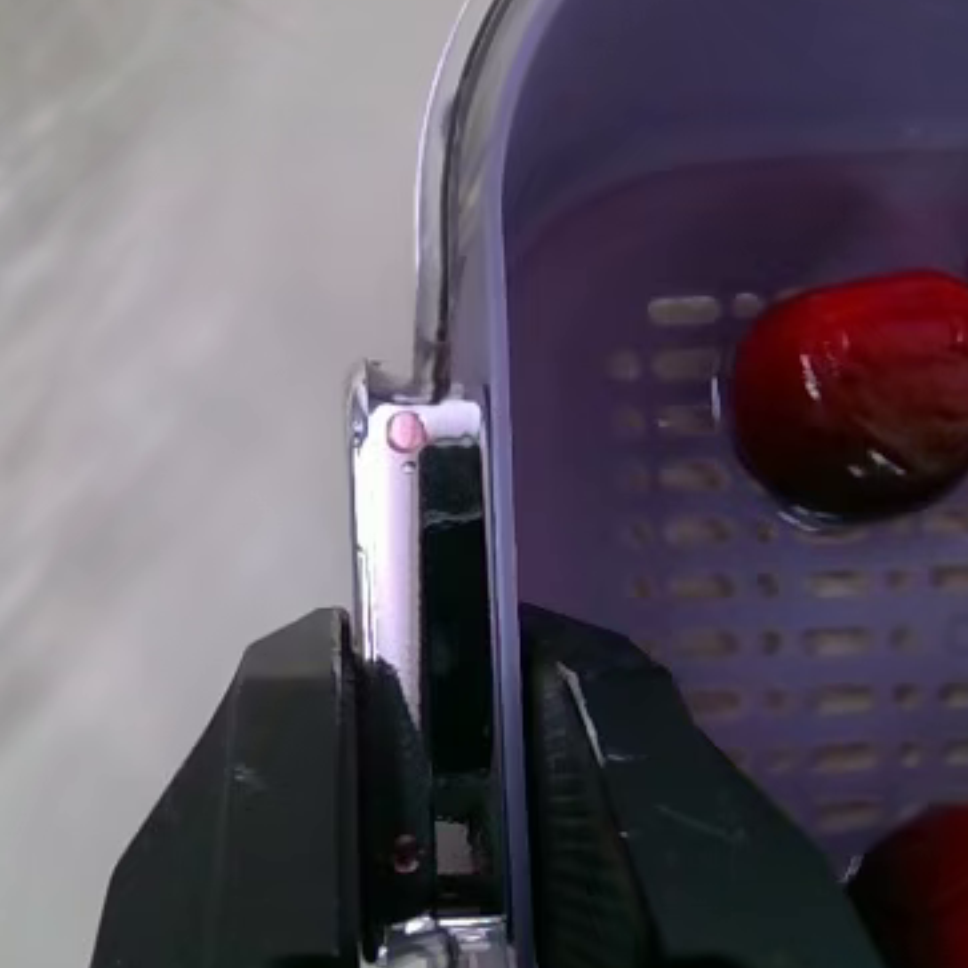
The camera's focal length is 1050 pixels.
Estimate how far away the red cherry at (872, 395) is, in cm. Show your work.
Physical size ~ 2.9 cm
Endpoints: (850, 283), (895, 510)
Size in pixels = sqrt((895 - 850)**2 + (510 - 283)**2) = 231 px
Distance = focal length * physical size / size in pixels = 1050 * 2.9 / 231 = 13.2 cm
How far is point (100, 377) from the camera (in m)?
0.163
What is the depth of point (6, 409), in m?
0.163
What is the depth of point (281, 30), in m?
0.165
